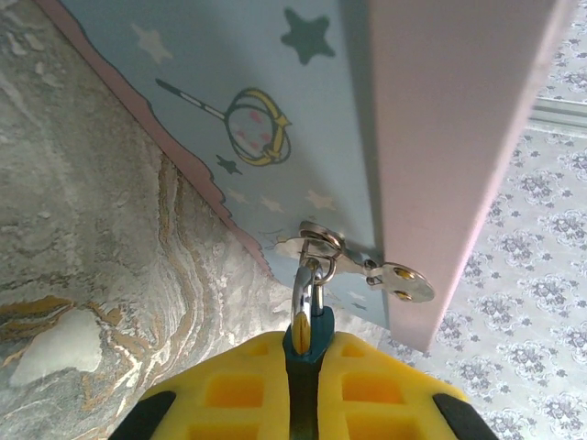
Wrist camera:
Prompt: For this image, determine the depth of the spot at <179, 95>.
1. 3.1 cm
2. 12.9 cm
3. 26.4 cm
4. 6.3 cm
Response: 4.

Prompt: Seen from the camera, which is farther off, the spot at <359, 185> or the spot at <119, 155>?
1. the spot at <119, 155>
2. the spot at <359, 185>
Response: 1.

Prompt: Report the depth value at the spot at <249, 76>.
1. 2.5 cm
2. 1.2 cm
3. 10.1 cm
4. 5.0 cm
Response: 4.

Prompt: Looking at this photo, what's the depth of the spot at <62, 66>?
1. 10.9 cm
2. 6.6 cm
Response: 2.

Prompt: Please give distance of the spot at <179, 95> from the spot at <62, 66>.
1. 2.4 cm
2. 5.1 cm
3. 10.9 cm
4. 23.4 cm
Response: 1.

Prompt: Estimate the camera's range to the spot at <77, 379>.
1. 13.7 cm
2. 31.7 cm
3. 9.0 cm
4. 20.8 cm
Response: 3.

